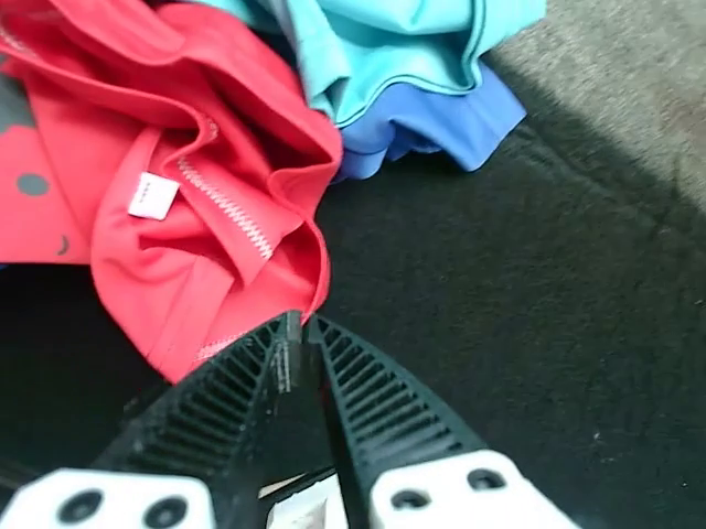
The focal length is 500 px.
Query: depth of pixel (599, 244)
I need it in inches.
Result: Approximately 10.3 in.
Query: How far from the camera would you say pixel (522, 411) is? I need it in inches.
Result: Approximately 11.2 in.
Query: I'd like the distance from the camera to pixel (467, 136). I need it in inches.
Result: Approximately 9.6 in.
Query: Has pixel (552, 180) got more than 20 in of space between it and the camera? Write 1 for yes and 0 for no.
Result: 0
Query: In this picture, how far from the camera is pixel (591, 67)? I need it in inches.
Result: Approximately 9.7 in.
